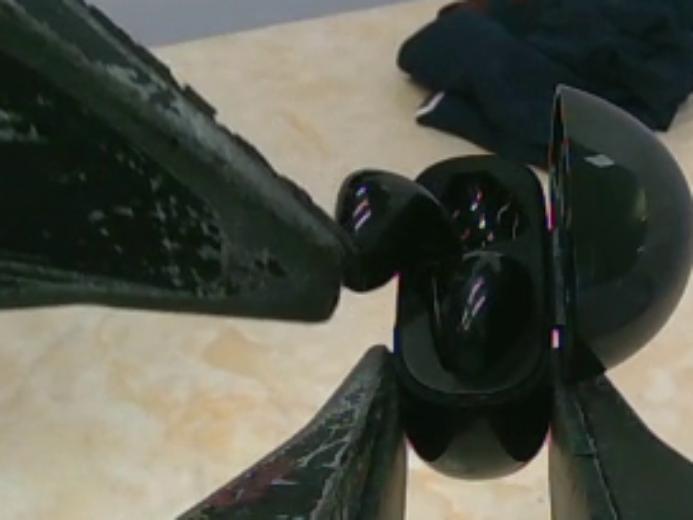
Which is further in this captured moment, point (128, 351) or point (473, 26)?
point (473, 26)

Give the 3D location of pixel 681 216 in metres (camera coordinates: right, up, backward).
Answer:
(0.041, 0.005, -0.119)

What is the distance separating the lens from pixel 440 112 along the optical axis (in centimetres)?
67.5

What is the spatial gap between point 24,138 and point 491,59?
59.4cm

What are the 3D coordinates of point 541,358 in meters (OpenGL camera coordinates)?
(0.024, -0.012, -0.120)

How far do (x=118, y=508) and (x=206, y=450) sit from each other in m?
0.04

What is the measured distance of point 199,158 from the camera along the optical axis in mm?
100

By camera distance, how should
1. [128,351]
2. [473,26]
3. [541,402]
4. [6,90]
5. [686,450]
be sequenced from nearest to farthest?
[6,90]
[541,402]
[686,450]
[128,351]
[473,26]

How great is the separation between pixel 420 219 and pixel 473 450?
0.03 meters

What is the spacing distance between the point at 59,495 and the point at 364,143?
315 millimetres

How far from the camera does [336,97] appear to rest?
713 millimetres

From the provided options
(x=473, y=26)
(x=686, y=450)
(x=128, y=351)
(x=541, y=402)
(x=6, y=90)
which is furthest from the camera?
(x=473, y=26)

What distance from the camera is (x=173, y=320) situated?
0.52 m

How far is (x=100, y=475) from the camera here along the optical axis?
0.44 metres

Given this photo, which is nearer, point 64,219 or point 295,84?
point 64,219

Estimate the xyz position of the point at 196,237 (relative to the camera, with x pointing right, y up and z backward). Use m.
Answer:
(-0.015, 0.002, -0.107)

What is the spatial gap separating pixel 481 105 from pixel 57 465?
0.35 metres

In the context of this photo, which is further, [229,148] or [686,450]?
[686,450]

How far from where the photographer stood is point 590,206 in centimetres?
12.1

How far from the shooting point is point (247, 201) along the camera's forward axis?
103mm

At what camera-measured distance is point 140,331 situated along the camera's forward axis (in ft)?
1.69

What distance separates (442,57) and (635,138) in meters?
0.58

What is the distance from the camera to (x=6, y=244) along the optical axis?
0.11 metres
